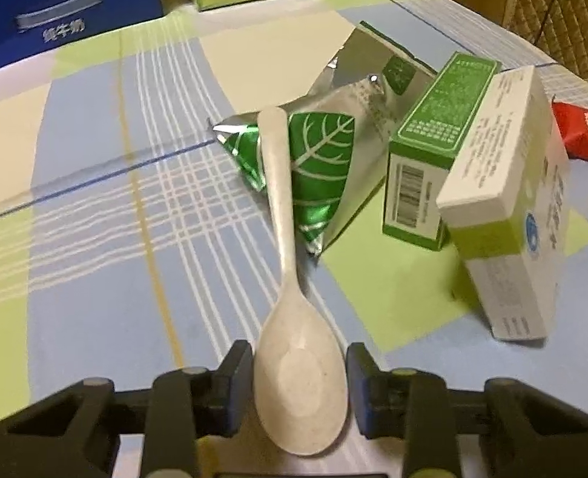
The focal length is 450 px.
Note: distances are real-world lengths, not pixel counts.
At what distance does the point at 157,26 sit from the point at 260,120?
29.1cm

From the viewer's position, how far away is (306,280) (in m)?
0.199

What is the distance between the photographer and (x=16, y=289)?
0.201m

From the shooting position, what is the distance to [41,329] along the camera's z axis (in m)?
0.185

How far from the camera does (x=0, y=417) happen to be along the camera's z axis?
0.503 feet

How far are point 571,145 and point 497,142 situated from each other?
5.32 inches

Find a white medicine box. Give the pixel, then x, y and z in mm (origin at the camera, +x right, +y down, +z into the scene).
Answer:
(507, 214), at (67, -8, 132)

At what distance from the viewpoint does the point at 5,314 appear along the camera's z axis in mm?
190

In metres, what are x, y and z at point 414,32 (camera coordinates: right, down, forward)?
(0.111, -0.193, 0.381)

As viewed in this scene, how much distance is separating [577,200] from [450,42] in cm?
21.1

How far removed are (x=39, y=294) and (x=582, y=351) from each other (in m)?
0.255

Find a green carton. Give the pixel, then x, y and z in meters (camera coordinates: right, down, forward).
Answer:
(434, 153), at (0.055, -0.034, 0.171)

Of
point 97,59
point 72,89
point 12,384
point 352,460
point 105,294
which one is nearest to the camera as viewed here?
point 352,460

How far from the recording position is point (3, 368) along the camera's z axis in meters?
0.170

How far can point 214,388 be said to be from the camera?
107mm

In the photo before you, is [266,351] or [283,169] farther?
[283,169]

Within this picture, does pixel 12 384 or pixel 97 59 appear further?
pixel 97 59

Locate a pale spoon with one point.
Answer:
(292, 317)

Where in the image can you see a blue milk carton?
(62,8)

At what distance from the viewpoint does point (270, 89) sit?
0.312m

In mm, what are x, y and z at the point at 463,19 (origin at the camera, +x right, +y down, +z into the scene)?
(174, -228, 407)

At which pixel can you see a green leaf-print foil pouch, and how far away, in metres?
(325, 159), 0.212 metres
